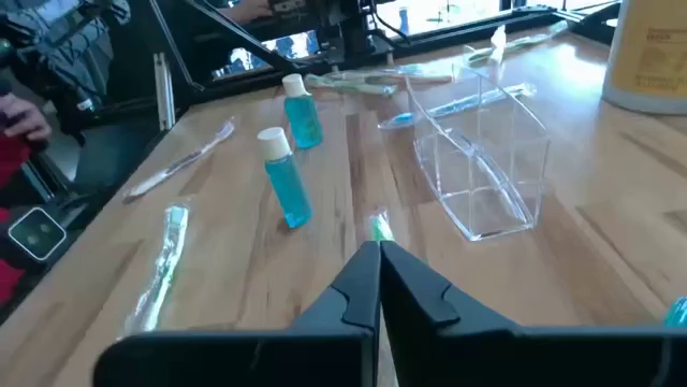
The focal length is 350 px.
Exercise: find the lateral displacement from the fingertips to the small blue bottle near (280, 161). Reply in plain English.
The arm's lateral step to align the jaws with the small blue bottle near (280, 161) is 6.8 centimetres to the left.
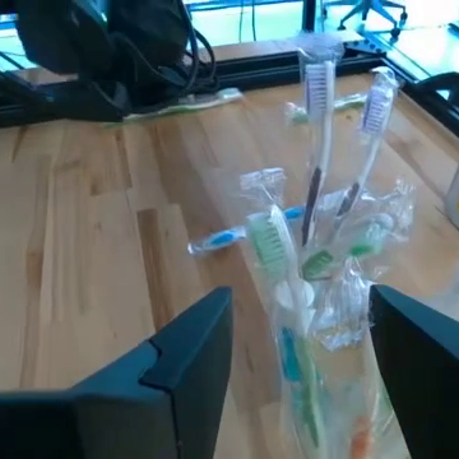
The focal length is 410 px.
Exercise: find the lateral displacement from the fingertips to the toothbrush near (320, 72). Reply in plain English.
The arm's lateral step to align the jaws with the toothbrush near (320, 72) is 1.9 centimetres to the right.
